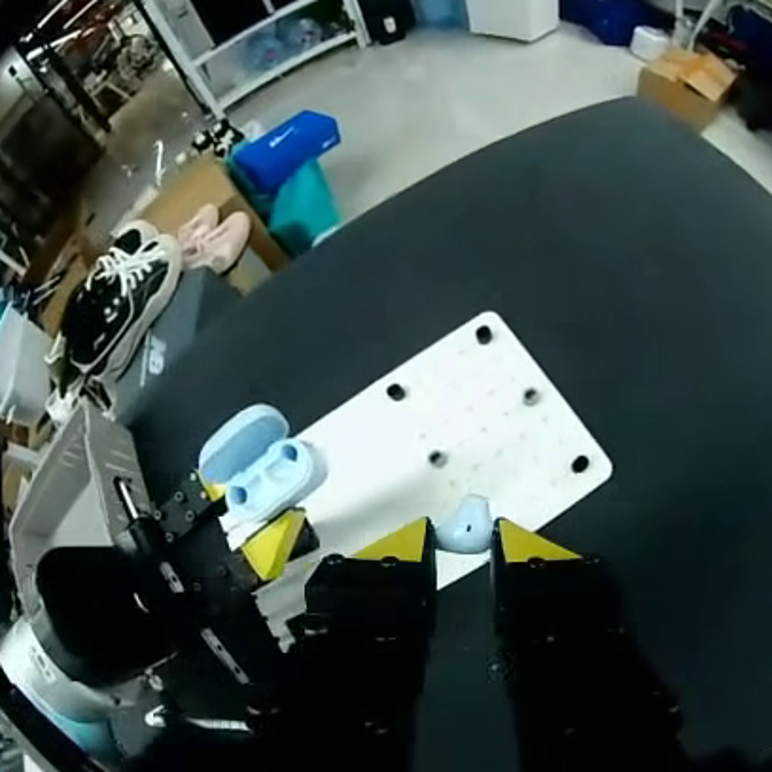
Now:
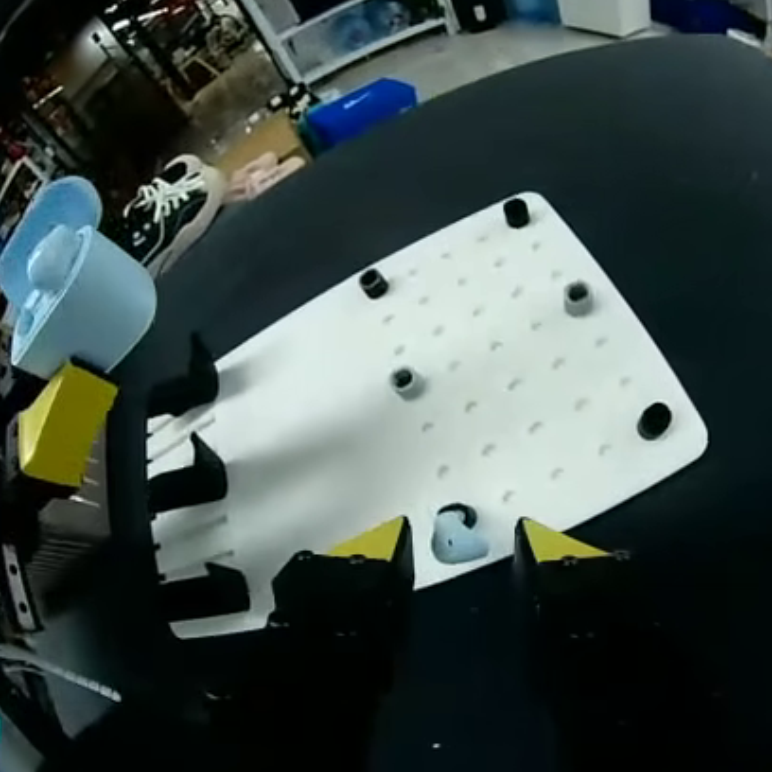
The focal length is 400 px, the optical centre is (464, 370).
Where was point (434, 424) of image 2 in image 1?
[456, 481]
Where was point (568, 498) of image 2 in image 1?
[534, 512]
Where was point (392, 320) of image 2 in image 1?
[414, 416]
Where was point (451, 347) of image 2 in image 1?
[457, 432]
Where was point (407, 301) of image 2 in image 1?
[421, 403]
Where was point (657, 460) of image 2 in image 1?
[582, 486]
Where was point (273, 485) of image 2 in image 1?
[355, 534]
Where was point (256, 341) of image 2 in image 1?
[307, 435]
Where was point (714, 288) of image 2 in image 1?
[612, 372]
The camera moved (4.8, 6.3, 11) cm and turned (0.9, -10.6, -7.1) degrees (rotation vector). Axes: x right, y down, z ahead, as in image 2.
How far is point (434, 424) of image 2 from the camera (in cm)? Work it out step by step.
Match in image 1: (456, 481)
Lens distortion: small
Without the rotation = (456, 481) rotated by (-0.9, 10.6, 7.1) degrees = (516, 492)
Parallax in x = 516 - 434 = 82 px
Pixels from centre = 516 - 464 = 52 px
Depth = (focal length * move right - pixels from centre * move ahead) / parallax = (400 * 4.8 - 52 * 11) / 82 = (1920 - 572) / 82 = 1348 / 82 = 16.4 cm
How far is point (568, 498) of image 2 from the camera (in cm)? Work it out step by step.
Match in image 1: (534, 512)
Lens distortion: too large to triangulate
Depth by eye: about 13.7 cm
